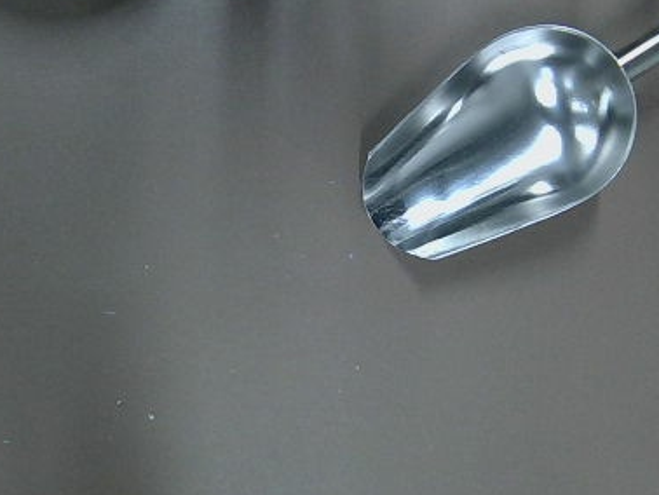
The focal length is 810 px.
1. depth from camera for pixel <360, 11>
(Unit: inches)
approximately 18.4 in
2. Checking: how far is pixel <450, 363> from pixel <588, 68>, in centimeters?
approximately 17.4 cm
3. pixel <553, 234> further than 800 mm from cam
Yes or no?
no
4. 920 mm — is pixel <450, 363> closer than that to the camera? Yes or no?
yes
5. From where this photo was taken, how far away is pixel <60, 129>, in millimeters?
approximately 443 mm
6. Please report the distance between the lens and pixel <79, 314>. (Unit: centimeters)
approximately 43.6 cm
